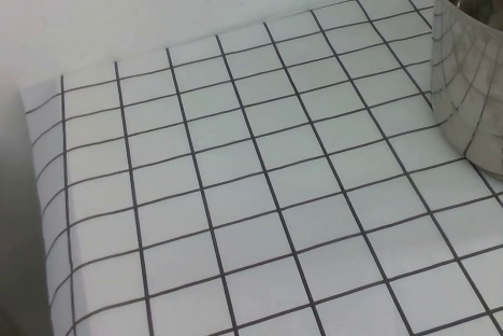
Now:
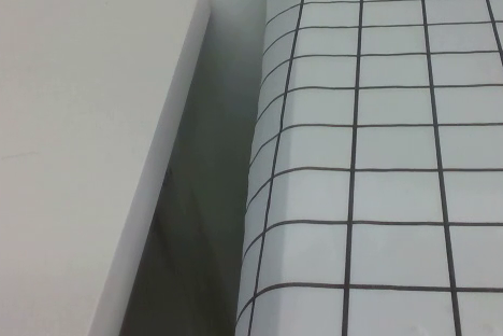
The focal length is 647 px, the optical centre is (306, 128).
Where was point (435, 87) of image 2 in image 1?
[205, 189]
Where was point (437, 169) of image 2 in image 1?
[220, 275]
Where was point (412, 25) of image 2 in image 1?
[173, 124]
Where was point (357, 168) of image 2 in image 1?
[151, 293]
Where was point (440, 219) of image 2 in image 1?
[230, 324]
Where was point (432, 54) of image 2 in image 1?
[196, 153]
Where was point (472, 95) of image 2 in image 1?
[237, 189]
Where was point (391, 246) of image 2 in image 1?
out of view
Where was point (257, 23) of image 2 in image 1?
[22, 134]
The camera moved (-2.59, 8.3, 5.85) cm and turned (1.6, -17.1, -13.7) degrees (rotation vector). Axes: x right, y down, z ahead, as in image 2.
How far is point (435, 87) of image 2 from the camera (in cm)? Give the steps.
Match in image 1: (205, 189)
Lens distortion: small
Corrected for the turn = (205, 189) rotated by (-1.6, 17.1, 13.7) degrees = (384, 204)
Shift in y = 204 - 87 = 117 px
Pixels from centre = 204 - 128 = 76 px
Depth = (focal length * move down - pixels from centre * move ahead) / shift = (647 * 8.3 - 76 * 5.85) / 117 = (5370.1 - 444.6) / 117 = 4925.5 / 117 = 42.1 cm
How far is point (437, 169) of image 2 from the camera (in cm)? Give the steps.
Match in image 1: (220, 275)
Lens distortion: small
Corrected for the turn = (220, 275) rotated by (-1.6, 17.1, 13.7) degrees = (378, 292)
Shift in y = 292 - 169 = 123 px
Pixels from centre = 292 - 128 = 164 px
Depth = (focal length * move down - pixels from centre * move ahead) / shift = (647 * 8.3 - 164 * 5.85) / 123 = (5370.1 - 959.4) / 123 = 4410.7 / 123 = 35.9 cm
